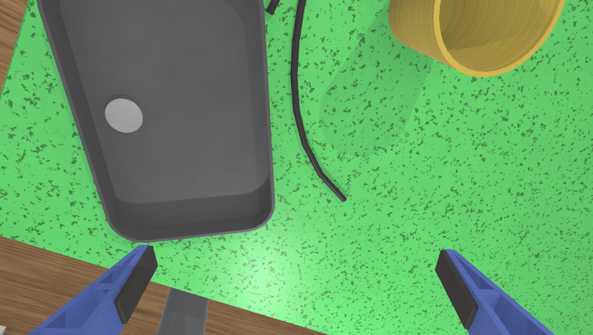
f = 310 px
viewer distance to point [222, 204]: 26.7 cm
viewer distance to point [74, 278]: 107.9 cm
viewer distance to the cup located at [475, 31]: 21.1 cm
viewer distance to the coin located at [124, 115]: 22.4 cm
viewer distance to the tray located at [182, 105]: 22.9 cm
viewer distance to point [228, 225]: 26.5 cm
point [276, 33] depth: 22.2 cm
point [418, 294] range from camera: 35.7 cm
